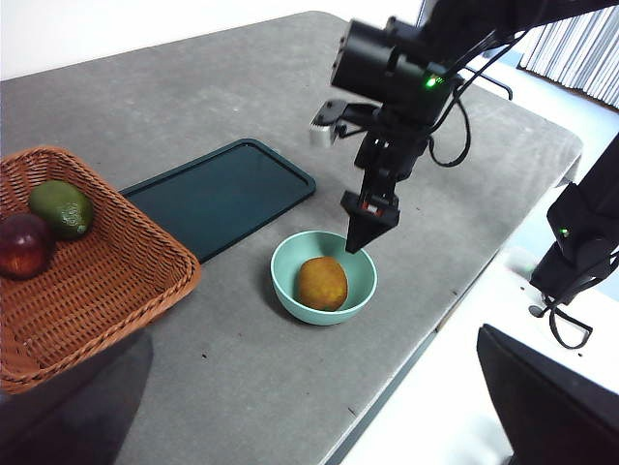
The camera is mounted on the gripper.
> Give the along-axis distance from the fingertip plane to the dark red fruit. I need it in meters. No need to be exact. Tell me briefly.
To be level with the dark red fruit, the gripper must still advance 0.30 m.
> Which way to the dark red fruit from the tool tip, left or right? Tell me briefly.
To bring the tool in line with the dark red fruit, nudge it left.
